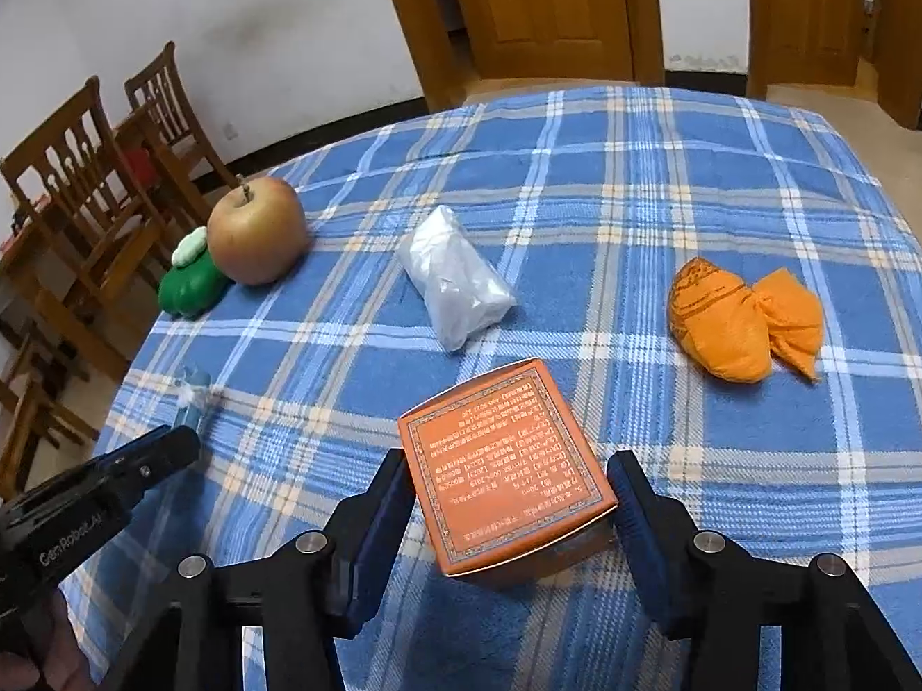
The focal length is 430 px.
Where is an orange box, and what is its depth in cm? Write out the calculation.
Location: (511, 485)
Opposite edges: (423, 513), (588, 444)
Apparent size = sqrt((588 - 423)^2 + (513 - 444)^2) = 179 px
Real size: about 4.3 cm
Depth = focal length * real size / apparent size = 430 * 4.3 / 179 = 10.3 cm
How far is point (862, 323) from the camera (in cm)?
14.7
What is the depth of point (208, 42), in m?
1.236
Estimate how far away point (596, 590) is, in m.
0.116
